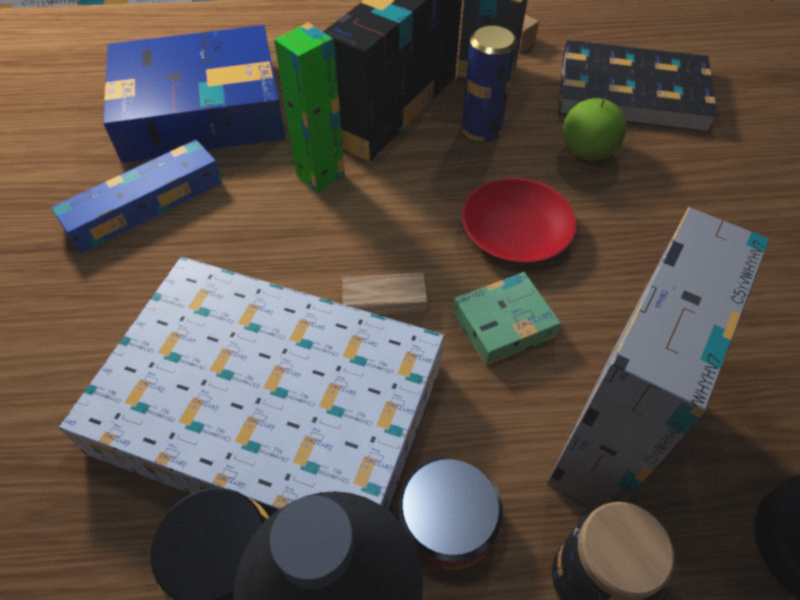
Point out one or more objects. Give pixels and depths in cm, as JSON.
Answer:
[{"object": "bowl", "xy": [518, 219], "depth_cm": 74.6}, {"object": "box", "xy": [191, 92], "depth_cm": 78.7}]

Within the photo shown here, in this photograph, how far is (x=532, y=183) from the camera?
0.755 meters

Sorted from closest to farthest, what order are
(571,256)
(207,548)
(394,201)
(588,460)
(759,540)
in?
(207,548) < (588,460) < (759,540) < (571,256) < (394,201)

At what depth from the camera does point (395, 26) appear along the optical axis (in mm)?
709

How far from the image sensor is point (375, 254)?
71.9 centimetres

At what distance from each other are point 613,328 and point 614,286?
5.5 cm

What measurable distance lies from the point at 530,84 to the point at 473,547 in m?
0.646

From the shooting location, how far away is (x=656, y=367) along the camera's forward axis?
1.303 feet

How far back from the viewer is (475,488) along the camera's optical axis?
20.82 inches

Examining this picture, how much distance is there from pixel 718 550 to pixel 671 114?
54.5 centimetres

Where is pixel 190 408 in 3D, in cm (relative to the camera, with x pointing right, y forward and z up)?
(-17.7, 54.5, -9.2)

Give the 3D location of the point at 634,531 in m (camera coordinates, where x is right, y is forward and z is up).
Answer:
(0.163, 0.448, -0.161)

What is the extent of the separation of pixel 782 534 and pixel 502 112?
21.12 inches

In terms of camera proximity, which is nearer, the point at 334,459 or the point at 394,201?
the point at 334,459

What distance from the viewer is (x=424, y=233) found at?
0.738m

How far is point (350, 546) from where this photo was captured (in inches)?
9.31

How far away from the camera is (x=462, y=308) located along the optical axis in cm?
64.4

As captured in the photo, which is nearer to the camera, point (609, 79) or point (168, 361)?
point (168, 361)
